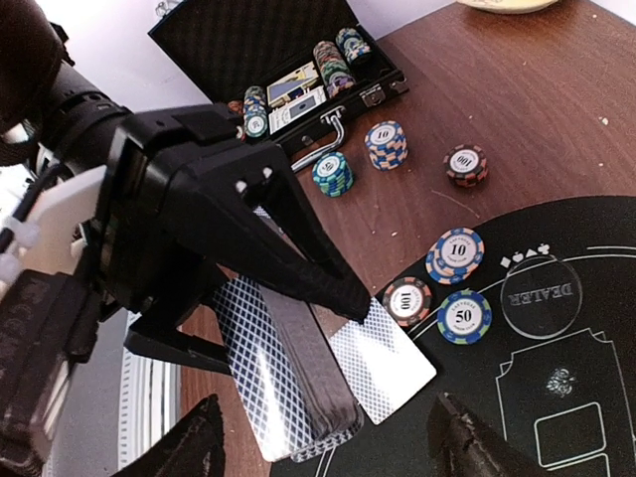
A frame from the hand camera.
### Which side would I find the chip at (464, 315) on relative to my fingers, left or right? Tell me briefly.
Right, I think.

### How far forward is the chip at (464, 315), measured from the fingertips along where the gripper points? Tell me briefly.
Looks like 11.9 cm.

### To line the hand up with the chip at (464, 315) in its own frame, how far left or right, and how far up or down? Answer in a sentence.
The gripper should go 9.9 cm right and 5.4 cm down.

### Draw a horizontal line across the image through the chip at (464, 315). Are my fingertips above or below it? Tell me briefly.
In the image, the fingertips are below the chip at (464, 315).

